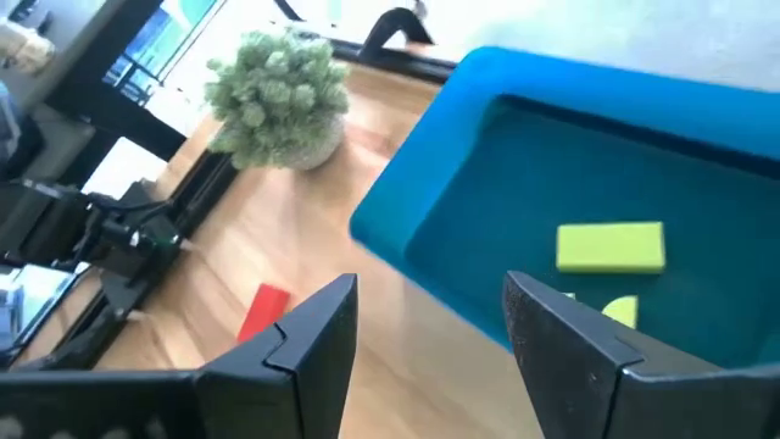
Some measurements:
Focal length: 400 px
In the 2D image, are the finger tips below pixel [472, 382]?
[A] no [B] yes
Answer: [A]
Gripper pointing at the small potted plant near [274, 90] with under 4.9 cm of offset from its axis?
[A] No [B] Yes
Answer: [A]
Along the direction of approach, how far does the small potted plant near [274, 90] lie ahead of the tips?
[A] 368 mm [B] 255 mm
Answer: [B]
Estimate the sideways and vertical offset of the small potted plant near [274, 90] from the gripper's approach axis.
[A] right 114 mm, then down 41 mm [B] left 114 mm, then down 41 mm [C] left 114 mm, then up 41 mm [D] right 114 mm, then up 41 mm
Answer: [C]
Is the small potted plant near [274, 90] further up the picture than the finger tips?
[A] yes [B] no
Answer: [A]
